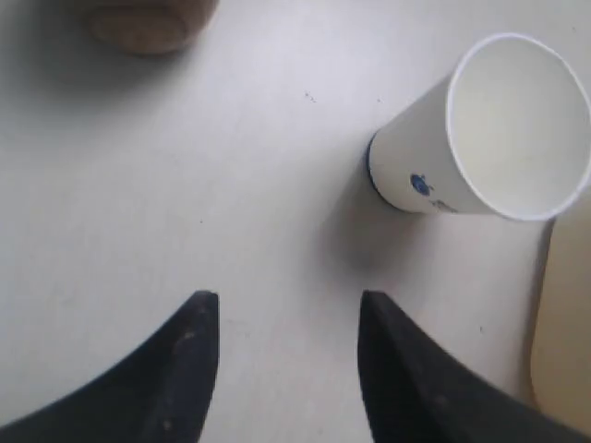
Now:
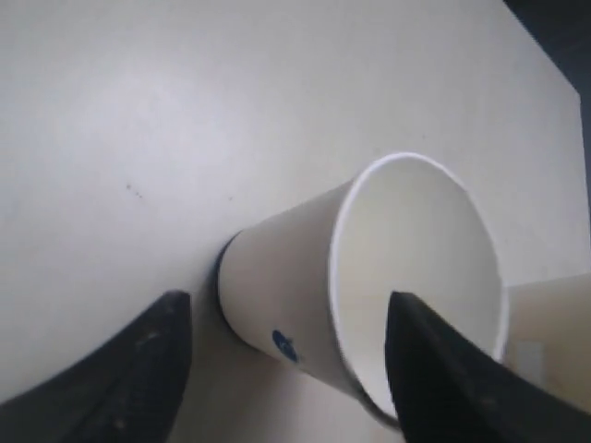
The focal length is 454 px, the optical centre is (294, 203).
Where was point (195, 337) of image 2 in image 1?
[355, 198]
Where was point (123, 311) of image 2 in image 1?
[307, 178]
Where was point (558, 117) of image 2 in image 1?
out of view
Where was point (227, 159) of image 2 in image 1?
[375, 68]
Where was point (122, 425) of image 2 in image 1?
on the gripper
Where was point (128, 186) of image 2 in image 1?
[305, 94]
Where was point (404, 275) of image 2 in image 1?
[521, 149]
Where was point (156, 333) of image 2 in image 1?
on the gripper
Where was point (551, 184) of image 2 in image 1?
out of view
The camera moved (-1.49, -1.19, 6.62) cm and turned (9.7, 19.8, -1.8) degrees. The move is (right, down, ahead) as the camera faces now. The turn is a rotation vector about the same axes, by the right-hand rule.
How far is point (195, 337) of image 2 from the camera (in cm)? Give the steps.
In image 1: (355, 198)
Lens distortion: small
Without the rotation = (355, 198) rotated by (-9.7, -19.8, 1.8) degrees = (195, 276)
Shift in y = 276 - 337 = -61 px
Pixels from centre = 276 - 203 = 73 px
Depth = (focal length * move down - pixels from centre * move ahead) / shift = (454 * (-1.19) - 73 * 6.62) / (-61) = (-540.26 - 483.26) / (-61) = -1023.52 / (-61) = 16.8 cm
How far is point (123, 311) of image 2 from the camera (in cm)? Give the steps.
In image 1: (307, 178)
Lens distortion: small
Without the rotation = (307, 178) rotated by (-9.7, -19.8, 1.8) degrees = (144, 254)
Shift in y = 254 - 311 = -57 px
Pixels from centre = 254 - 203 = 51 px
Depth = (focal length * move down - pixels from centre * move ahead) / shift = (454 * (-1.19) - 51 * 6.62) / (-57) = (-540.26 - 337.62) / (-57) = -877.88 / (-57) = 15.4 cm
